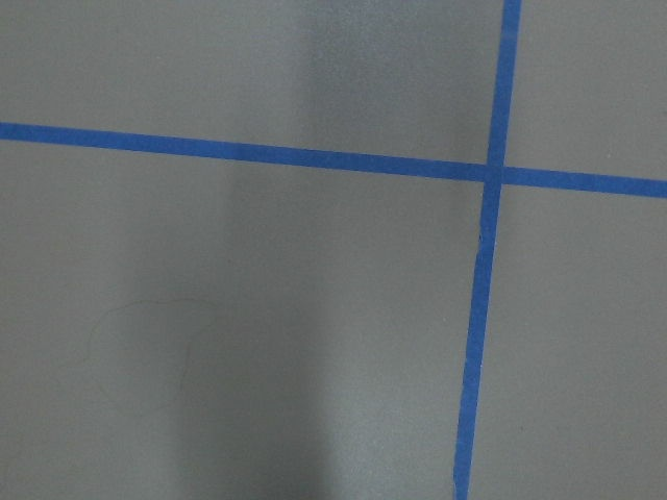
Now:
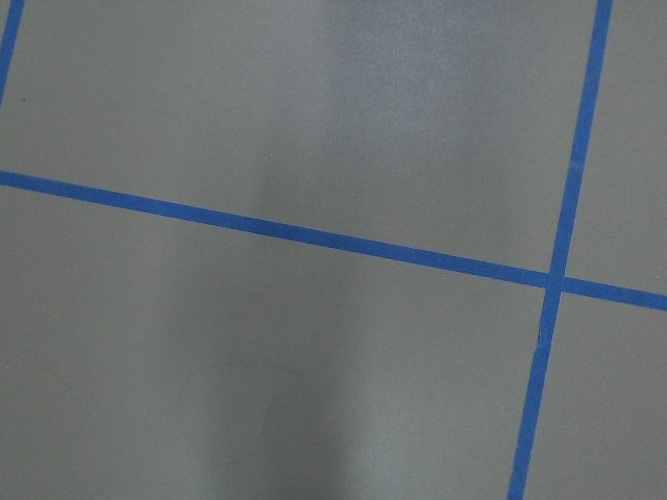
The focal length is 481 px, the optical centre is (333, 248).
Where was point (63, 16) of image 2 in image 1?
out of view
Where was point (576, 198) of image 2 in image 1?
[512, 74]
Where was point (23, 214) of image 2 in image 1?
out of view
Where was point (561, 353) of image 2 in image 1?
[506, 253]
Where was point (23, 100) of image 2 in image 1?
out of view
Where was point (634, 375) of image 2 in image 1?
[588, 268]
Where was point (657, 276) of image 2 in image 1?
[607, 155]
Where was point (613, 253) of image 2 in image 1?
[557, 134]
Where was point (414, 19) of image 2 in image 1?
out of view
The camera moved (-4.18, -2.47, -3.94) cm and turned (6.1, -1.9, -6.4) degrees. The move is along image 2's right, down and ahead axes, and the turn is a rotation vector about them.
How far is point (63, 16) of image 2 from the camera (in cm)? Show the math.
Same point in image 1: out of view, so can't triangulate
Depth ~ 33.9 cm
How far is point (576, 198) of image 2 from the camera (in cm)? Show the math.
Same point in image 1: (512, 74)
Lens distortion: small
Without the rotation = (512, 74) rotated by (-6.1, 1.9, 6.4) degrees = (540, 149)
Parallax in y = 149 - 198 = -49 px
Pixels from centre = 149 - 248 = -99 px
Depth = (focal length * move down - pixels from centre * move ahead) / parallax = (481 * (-2.47) - (-99) * (-3.94)) / (-49) = (-1188.07 - 390.06) / (-49) = -1578.13 / (-49) = 32.2 cm
